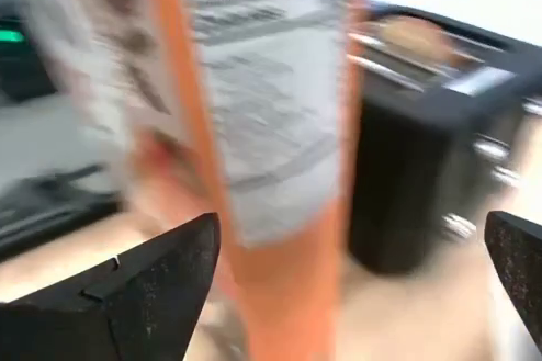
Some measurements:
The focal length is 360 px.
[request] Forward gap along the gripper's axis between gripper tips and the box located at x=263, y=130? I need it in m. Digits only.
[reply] 0.007
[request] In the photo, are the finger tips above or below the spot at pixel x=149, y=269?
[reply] above
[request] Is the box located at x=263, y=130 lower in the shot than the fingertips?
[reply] no
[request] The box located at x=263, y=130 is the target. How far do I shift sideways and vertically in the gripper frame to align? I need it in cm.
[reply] left: 2.7, up: 2.9
